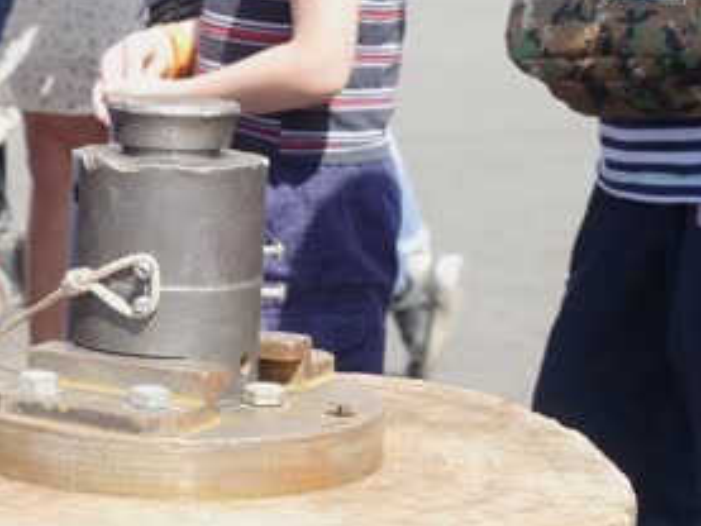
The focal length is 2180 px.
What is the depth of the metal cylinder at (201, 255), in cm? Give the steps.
Endpoints: (173, 98), (161, 357)
Physical span ≈ 19.7 cm
Span in the image = √((173 − 161)² + (357 − 98)²) = 259 px
Distance = focal length × physical span ÷ span in the image = 2180 × 19.7 ÷ 259 = 165.8 cm
